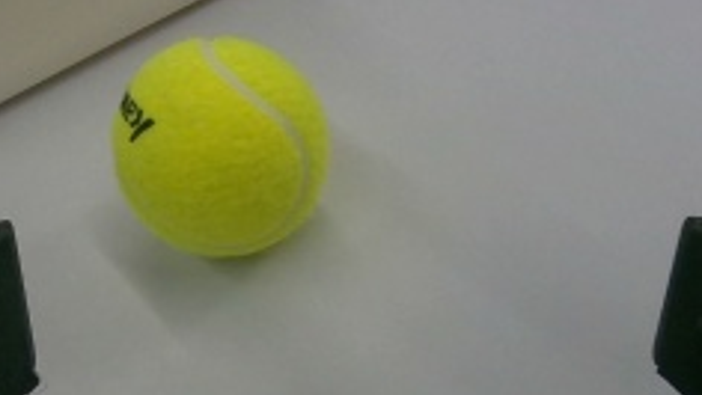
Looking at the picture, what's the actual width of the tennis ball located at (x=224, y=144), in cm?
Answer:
6.1 cm
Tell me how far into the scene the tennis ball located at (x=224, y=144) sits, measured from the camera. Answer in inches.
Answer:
6.8 in
